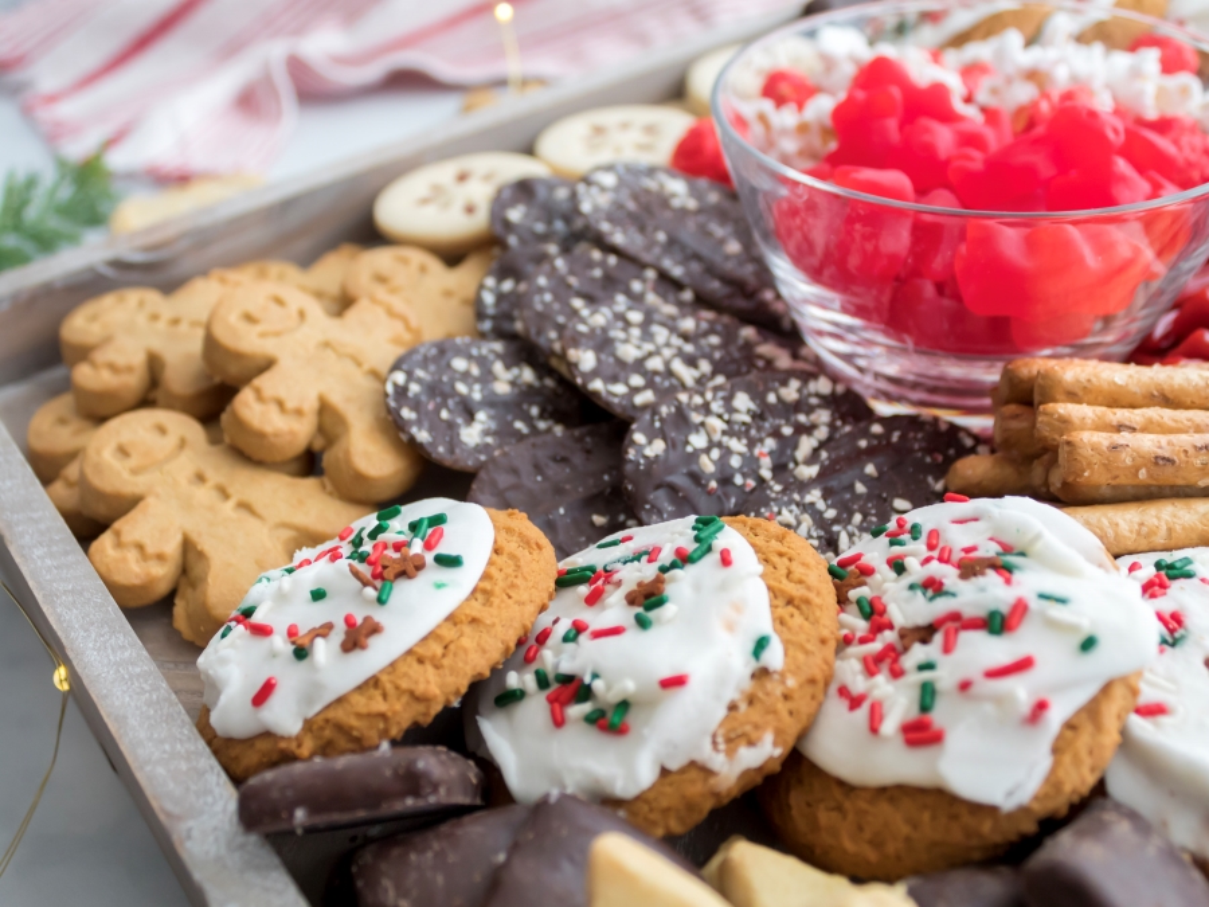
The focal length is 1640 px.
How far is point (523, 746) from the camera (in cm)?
24.8
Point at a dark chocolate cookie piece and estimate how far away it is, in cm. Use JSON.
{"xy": [731, 441], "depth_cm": 31.5}
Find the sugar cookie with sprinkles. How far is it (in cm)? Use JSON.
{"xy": [962, 688], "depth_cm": 23.6}
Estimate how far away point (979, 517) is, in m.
0.264
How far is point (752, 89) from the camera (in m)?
0.383
